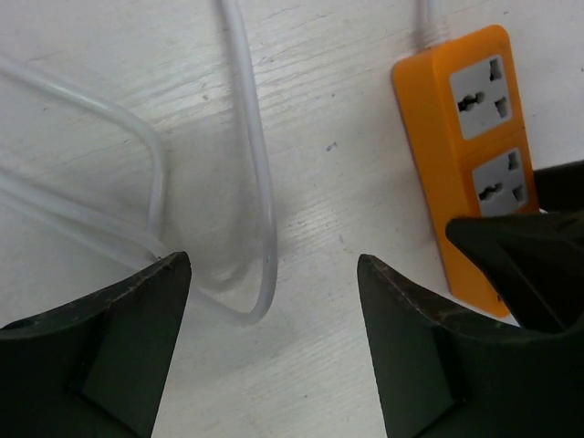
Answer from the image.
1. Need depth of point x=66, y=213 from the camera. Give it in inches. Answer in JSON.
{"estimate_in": 6.9}
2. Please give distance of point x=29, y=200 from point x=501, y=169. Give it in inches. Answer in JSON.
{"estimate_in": 9.5}
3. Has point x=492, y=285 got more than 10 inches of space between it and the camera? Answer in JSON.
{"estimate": false}
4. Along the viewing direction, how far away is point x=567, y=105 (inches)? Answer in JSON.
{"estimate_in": 9.0}
